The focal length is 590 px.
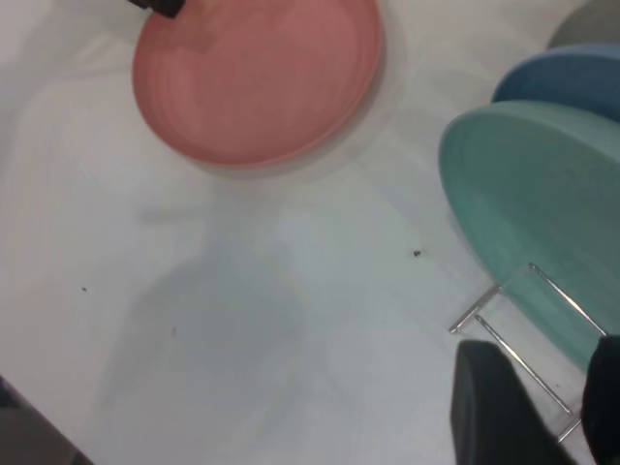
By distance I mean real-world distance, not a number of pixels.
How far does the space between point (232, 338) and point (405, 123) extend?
202 millimetres

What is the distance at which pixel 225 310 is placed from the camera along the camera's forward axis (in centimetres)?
42.5

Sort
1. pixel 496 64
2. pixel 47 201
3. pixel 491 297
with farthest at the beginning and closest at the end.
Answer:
pixel 47 201, pixel 496 64, pixel 491 297

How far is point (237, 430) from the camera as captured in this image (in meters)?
0.395

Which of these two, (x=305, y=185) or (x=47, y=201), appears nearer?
(x=305, y=185)

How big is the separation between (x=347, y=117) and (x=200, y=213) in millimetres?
134

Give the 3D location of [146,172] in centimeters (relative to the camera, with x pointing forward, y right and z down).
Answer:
(48.0, -12.9, -5.2)

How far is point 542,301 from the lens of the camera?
359 mm

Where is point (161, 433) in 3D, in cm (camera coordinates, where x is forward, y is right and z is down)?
(40.7, -9.9, 13.5)

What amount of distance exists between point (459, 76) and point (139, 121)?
26.1 centimetres

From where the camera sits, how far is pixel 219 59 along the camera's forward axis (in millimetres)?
493

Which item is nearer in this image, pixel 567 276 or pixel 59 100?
pixel 567 276

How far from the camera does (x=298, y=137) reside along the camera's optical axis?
0.450 metres

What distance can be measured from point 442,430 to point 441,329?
0.062 meters

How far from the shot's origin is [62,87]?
53.2 centimetres

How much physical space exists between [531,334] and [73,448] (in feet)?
1.053

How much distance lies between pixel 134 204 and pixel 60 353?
0.411ft

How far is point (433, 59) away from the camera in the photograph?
1.473ft

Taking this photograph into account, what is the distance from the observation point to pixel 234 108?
474mm

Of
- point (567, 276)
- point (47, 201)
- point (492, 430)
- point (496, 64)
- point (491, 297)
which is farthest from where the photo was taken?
point (47, 201)

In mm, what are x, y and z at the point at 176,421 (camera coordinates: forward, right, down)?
(407, -88, 127)

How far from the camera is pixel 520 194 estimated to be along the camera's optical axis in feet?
0.969
